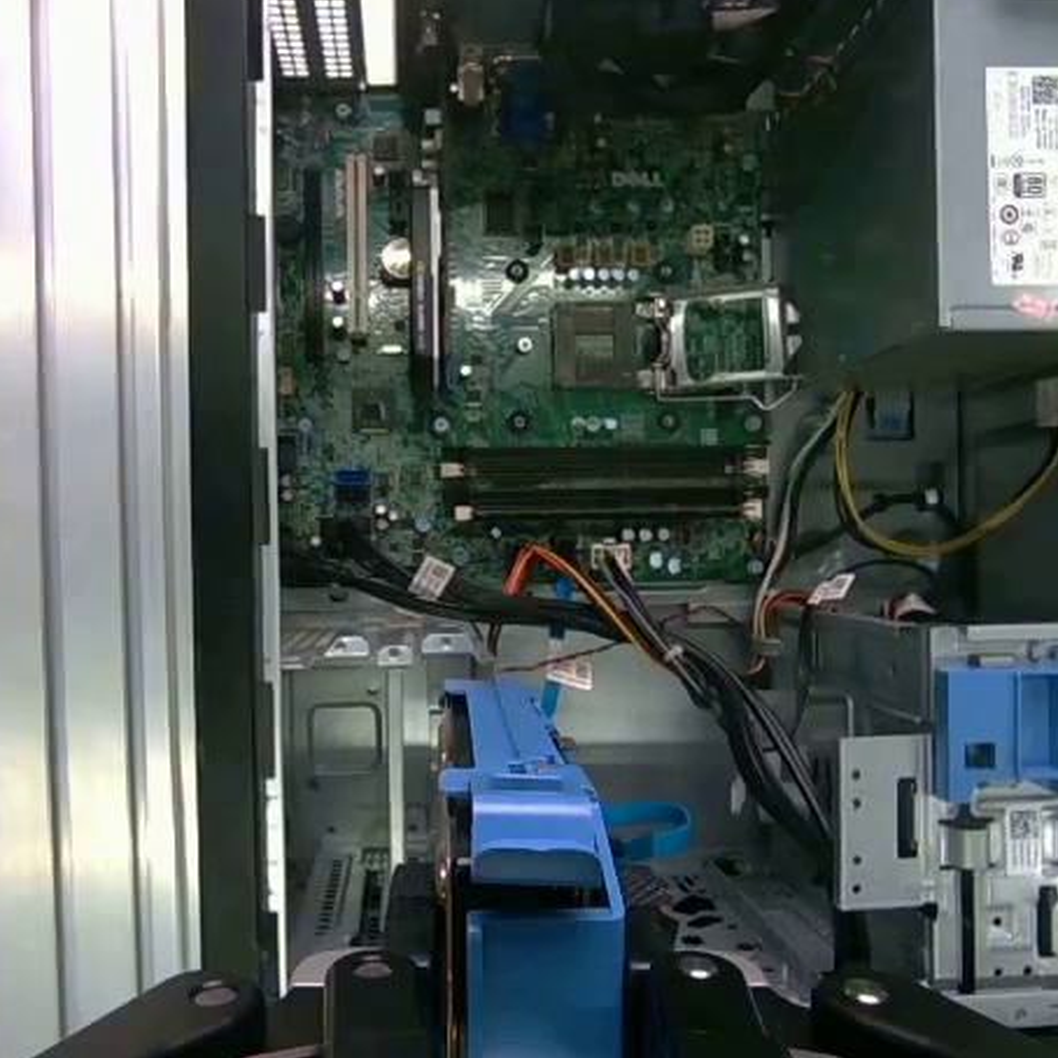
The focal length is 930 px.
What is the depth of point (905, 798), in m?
0.322
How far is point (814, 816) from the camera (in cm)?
36.0
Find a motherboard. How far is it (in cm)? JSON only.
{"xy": [523, 306], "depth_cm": 46.1}
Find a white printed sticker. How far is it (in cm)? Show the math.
Pixel: (1047, 145)
Edges: (1044, 69), (1048, 286)
Span in the image = sqrt((1048 - 1044)**2 + (286 - 69)**2) = 217 px
Real span ~ 7.8 cm
Distance = focal length * real span / span in the image = 930 * 7.8 / 217 = 33.4 cm
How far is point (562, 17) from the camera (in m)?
0.340
